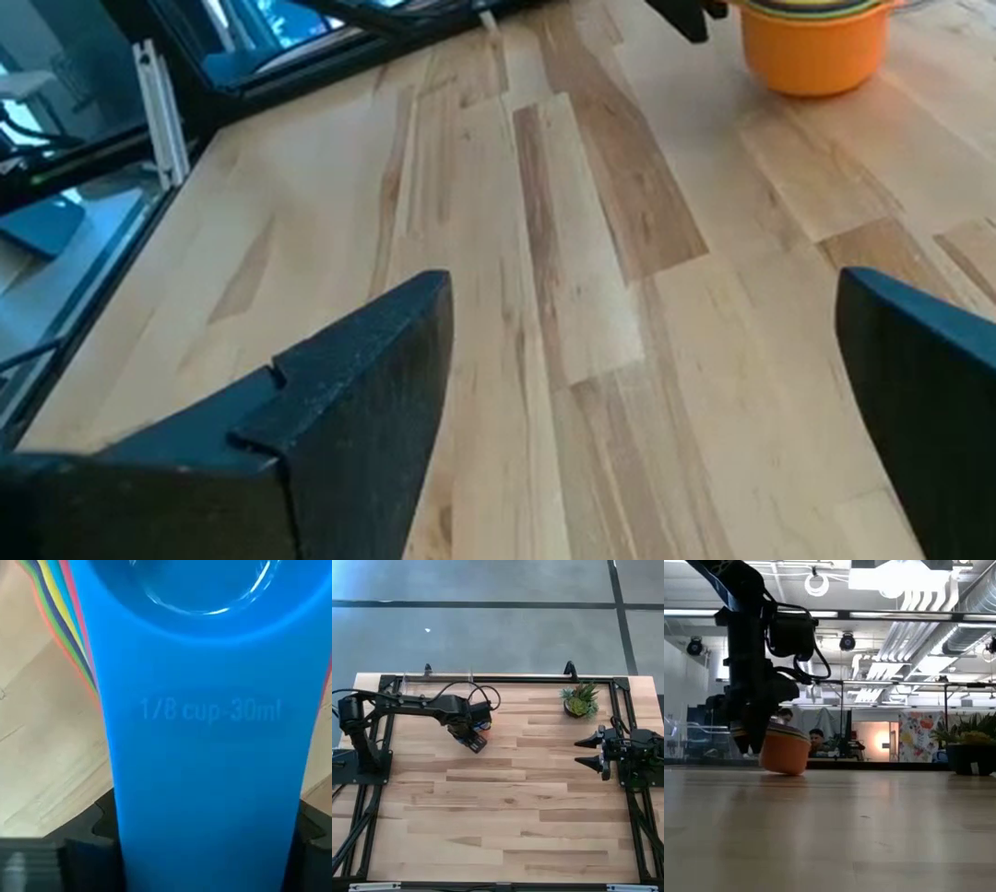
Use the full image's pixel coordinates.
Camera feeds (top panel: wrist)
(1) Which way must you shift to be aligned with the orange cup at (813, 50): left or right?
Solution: Right.
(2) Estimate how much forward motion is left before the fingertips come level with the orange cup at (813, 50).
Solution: ~29.9 centimeters.
